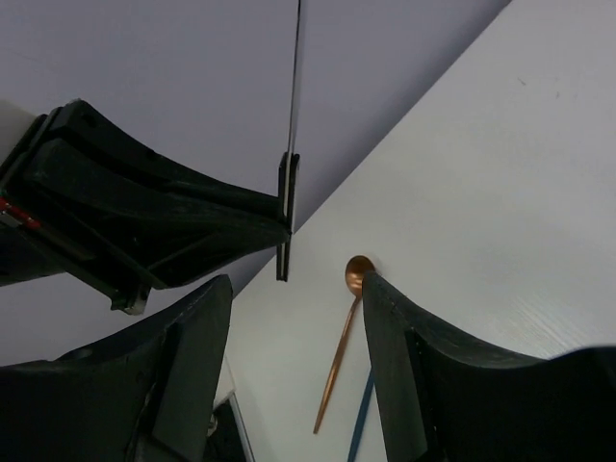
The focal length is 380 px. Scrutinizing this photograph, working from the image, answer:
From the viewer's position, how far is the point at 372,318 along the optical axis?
0.126 meters

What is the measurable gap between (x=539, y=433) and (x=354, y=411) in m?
0.401

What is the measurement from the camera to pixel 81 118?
0.179 m

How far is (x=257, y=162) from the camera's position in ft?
1.846

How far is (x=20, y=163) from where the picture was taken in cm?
16.0

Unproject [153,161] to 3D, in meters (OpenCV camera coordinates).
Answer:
(-0.083, -0.038, 0.200)

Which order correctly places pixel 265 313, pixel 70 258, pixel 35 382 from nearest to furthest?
pixel 35 382
pixel 70 258
pixel 265 313

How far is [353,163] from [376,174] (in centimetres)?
7.9

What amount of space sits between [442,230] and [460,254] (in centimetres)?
4.1

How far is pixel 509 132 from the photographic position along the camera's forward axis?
449mm

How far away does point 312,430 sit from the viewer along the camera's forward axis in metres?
0.427

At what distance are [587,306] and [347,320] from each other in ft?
0.800

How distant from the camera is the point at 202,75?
0.470 metres

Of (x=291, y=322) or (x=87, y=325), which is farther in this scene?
(x=87, y=325)

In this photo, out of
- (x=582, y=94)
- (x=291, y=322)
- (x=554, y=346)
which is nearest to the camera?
(x=554, y=346)

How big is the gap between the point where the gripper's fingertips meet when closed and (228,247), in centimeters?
8.1

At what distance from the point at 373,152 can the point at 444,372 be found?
0.551m

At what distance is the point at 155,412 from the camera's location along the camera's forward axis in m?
0.076

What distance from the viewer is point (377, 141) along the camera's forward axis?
627 millimetres

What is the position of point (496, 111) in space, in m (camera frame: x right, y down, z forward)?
(0.235, -0.155, 0.477)

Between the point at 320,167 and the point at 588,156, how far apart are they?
1.155 feet

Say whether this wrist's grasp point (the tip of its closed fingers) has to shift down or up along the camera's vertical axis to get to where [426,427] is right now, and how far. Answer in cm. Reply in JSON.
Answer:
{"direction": "down", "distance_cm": 1.7}

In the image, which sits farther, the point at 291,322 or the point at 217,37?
the point at 291,322

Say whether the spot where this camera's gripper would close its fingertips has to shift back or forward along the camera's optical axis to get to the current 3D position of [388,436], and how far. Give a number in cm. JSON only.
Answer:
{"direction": "back", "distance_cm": 4.4}

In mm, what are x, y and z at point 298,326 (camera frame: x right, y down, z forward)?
(-15, 126, 515)

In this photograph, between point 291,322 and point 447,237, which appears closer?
point 447,237

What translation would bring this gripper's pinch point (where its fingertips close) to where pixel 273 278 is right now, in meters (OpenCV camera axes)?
(-0.052, 0.051, 0.450)
